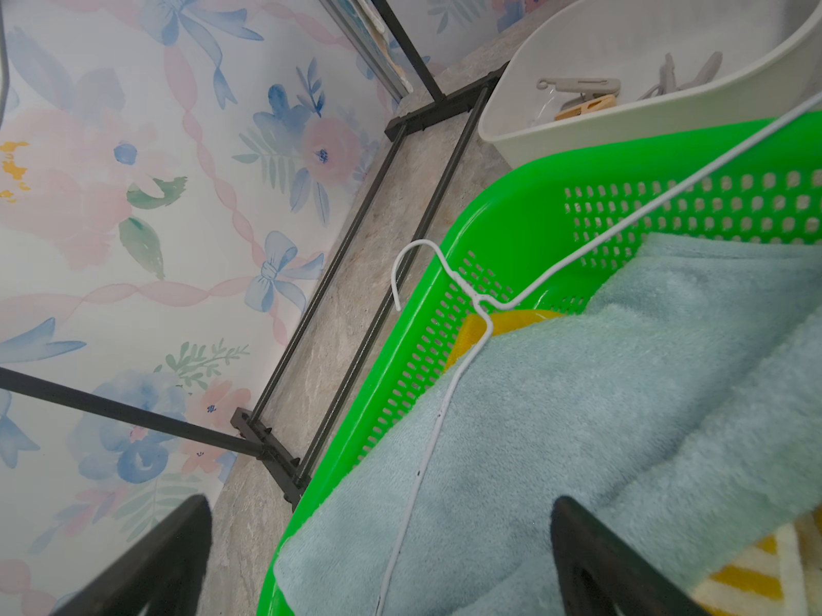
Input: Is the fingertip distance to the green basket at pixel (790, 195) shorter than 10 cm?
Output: No.
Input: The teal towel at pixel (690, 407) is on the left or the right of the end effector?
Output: Pretty sure it's right.
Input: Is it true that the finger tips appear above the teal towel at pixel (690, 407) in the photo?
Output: No.
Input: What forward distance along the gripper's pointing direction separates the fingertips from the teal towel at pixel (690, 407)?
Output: 45 mm ahead.
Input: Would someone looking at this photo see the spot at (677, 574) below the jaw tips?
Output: Yes.
